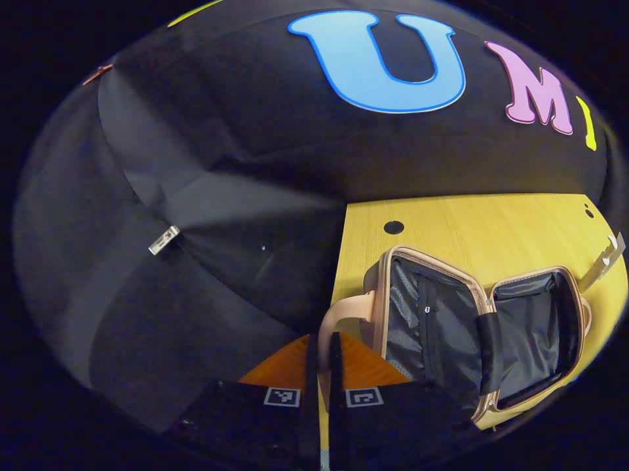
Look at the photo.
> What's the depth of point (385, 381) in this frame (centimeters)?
6.8
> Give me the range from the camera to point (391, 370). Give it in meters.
0.076
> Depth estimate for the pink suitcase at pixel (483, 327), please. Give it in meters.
0.168
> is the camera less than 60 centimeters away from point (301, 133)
Yes
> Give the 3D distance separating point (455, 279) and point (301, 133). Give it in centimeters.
39.3
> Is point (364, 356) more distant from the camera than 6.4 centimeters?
Yes
